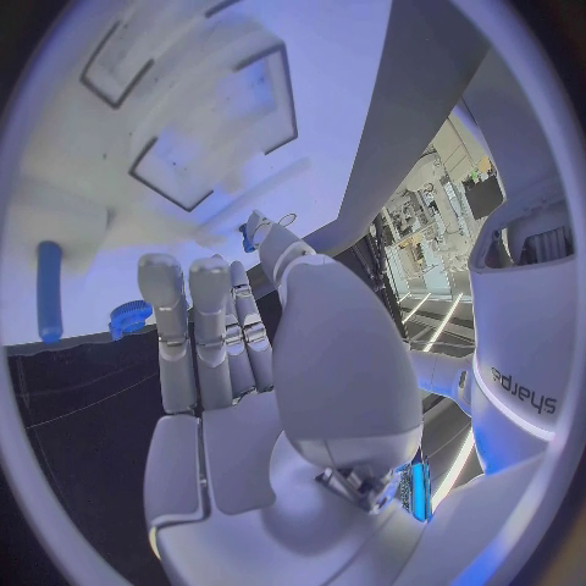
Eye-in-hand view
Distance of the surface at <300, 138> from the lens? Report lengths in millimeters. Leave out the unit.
89
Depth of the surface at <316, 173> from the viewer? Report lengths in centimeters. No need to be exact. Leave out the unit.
13
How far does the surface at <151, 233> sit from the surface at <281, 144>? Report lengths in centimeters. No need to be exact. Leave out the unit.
10
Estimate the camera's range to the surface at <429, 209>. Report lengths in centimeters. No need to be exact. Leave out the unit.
220
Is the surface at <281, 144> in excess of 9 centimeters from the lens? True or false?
False
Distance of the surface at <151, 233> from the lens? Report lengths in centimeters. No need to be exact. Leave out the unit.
9
